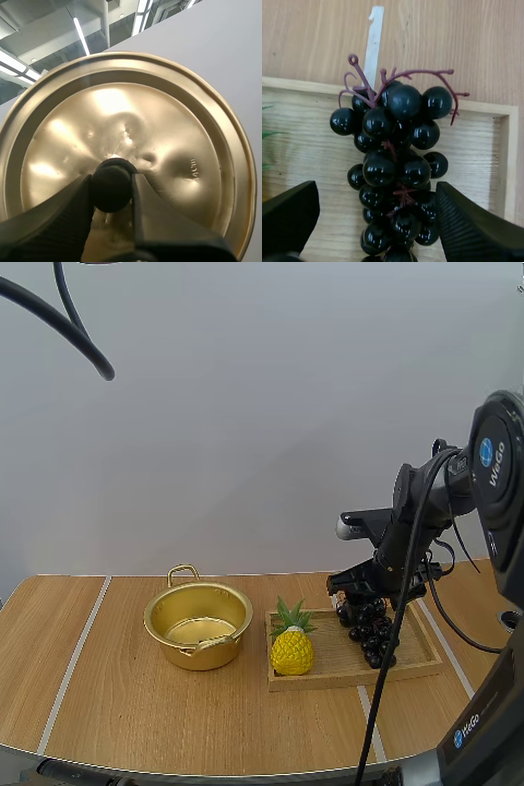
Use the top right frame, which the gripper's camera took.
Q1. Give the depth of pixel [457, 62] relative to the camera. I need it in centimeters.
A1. 20

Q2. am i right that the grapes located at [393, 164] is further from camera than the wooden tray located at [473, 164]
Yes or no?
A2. no

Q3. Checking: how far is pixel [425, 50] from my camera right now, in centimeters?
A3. 20

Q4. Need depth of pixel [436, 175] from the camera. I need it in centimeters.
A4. 15

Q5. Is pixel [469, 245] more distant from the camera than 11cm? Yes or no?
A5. no

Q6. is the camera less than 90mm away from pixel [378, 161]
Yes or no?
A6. no

